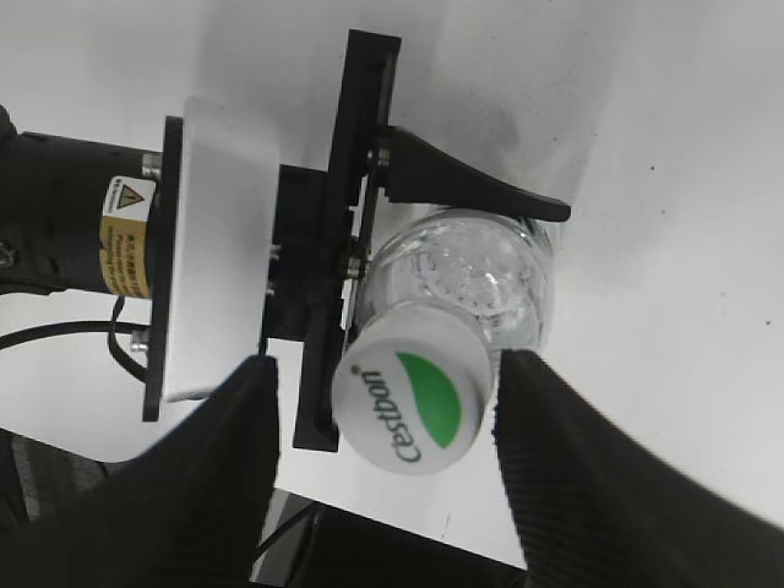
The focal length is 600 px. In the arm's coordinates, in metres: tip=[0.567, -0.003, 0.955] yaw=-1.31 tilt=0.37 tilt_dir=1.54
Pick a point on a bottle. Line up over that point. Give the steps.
Bottle: at (456, 293)
Spot straight below the gripper: (402, 377)
Gap right in the image ≈ -0.003 m
Gap up in the image ≈ -0.003 m
Image right, in the arm's axes = (cos(yaw), sin(yaw)) = (cos(-1.31), sin(-1.31)) = (0.258, -0.966)
Image up, in the arm's axes = (-sin(yaw), cos(yaw)) = (0.966, 0.258)
Move = gap right * image right + gap up * image up = -0.003 * (0.258, -0.966) + (-0.003) * (0.966, 0.258) = (-0.004, 0.002) m
Target = tip + move = (0.567, -0.003) + (-0.004, 0.002) = (0.563, -0.001) m
Length of the move = sqrt((-0.004)^2 + 0.002^2) = 0.004 m
Lined up before moving (within 0.02 m)? 0.004 < 0.02, so yes
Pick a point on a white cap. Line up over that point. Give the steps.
White cap: at (412, 385)
Spot straight below the gripper: (402, 377)
Gap right in the image ≈ 0.002 m
Gap up in the image ≈ -0.001 m
Image right, in the arm's axes = (cos(yaw), sin(yaw)) = (cos(-1.31), sin(-1.31)) = (0.258, -0.966)
Image up, in the arm's axes = (-sin(yaw), cos(yaw)) = (0.966, 0.258)
Move = gap right * image right + gap up * image up = 0.002 * (0.258, -0.966) + (-0.001) * (0.966, 0.258) = (0.000, -0.002) m
Target = tip + move = (0.567, -0.003) + (0.000, -0.002) = (0.567, -0.005) m
Length of the move = sqrt(0.000^2 + (-0.002)^2) = 0.002 m
Lined up before moving (within 0.02 m)? 0.002 < 0.02, so yes
